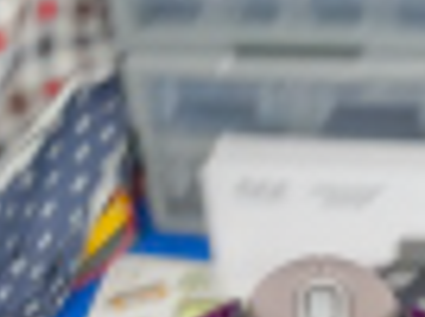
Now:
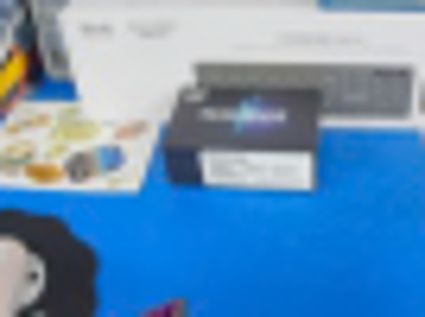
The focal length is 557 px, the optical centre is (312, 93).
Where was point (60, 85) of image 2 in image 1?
[179, 240]
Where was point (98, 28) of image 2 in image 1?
[265, 188]
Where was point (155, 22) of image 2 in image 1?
[353, 185]
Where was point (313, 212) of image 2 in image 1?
out of view
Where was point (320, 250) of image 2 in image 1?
out of view
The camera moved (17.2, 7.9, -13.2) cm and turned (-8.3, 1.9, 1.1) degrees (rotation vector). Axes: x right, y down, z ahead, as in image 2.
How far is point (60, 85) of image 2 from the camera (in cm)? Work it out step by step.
Match in image 1: (179, 240)
Lens distortion: too large to triangulate
Estimated depth ≈ 67.3 cm
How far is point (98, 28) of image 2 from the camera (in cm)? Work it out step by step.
Match in image 1: (265, 188)
Lens distortion: too large to triangulate
Estimated depth ≈ 54.1 cm
